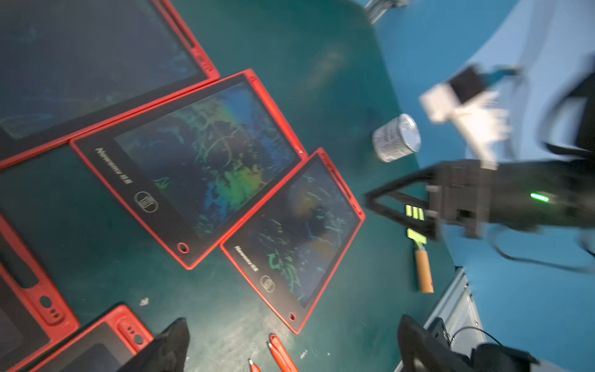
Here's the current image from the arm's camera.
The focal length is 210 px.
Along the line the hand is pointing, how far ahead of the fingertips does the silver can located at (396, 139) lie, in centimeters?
33.7 centimeters.
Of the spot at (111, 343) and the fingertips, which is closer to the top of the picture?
The fingertips.
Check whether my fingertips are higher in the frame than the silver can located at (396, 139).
No.
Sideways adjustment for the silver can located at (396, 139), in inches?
Right: 7.6 inches.
